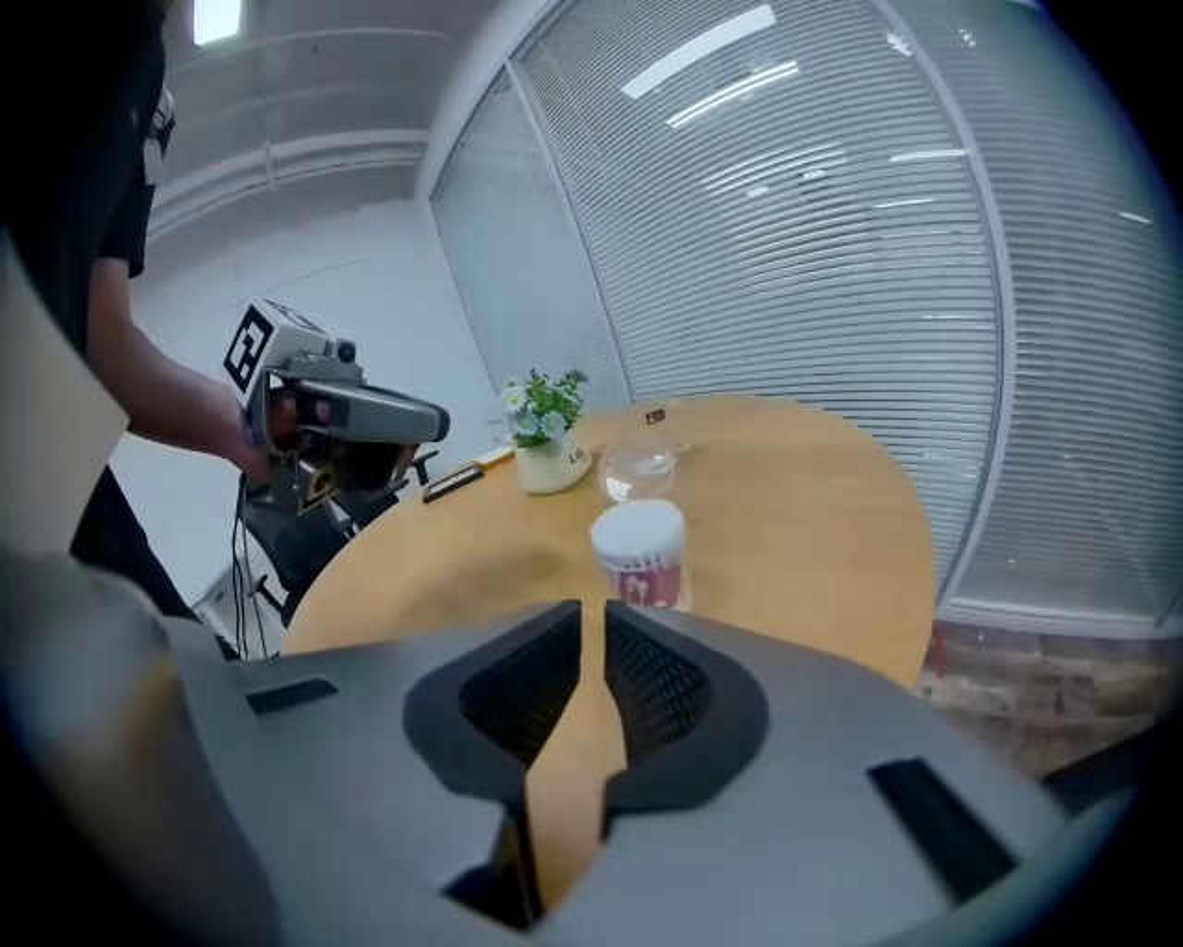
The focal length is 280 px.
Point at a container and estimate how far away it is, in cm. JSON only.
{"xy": [640, 550], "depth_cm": 14.4}
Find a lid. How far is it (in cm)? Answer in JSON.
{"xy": [640, 474], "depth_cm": 39.7}
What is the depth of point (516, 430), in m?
0.352
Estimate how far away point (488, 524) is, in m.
0.392
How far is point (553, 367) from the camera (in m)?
1.261
